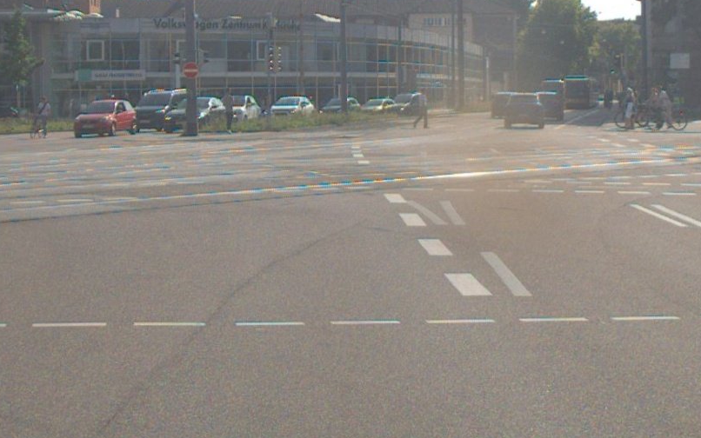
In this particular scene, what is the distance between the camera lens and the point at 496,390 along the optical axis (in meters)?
7.69

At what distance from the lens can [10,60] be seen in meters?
79.0

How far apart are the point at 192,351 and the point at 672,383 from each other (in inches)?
114

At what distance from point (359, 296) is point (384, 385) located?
360 cm

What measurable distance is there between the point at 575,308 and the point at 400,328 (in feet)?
5.48

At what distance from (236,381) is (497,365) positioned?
5.01 ft

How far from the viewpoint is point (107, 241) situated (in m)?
15.2

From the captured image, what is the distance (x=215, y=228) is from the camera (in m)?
16.7

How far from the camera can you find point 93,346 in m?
8.92

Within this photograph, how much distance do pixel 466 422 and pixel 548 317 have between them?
3556 millimetres

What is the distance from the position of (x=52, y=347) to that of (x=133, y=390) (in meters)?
1.42

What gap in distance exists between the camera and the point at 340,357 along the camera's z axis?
861 centimetres

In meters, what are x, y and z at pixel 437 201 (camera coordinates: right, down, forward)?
(1.24, -0.25, 20.25)

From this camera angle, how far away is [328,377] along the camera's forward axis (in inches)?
312

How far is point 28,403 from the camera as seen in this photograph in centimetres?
717

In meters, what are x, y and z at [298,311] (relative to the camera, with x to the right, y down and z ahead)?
(-0.39, 0.65, 10.50)

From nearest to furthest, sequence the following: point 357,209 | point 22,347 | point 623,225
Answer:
point 22,347 < point 623,225 < point 357,209

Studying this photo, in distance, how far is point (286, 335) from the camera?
372 inches

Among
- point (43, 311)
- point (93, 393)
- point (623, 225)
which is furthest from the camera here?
point (623, 225)

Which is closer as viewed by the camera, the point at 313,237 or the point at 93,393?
the point at 93,393

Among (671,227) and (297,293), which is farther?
(671,227)

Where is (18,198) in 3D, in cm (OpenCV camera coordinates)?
(-498, -29, 2107)

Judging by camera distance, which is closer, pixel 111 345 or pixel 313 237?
pixel 111 345
